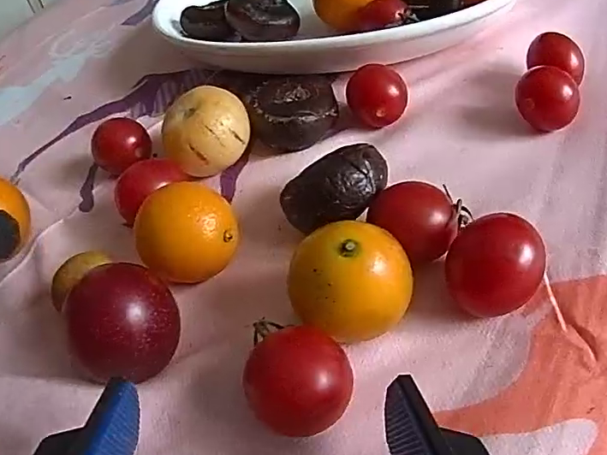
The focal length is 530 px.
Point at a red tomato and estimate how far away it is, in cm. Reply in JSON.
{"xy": [297, 378], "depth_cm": 12.9}
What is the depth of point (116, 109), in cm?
31.2
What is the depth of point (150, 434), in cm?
15.1
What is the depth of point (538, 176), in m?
0.190
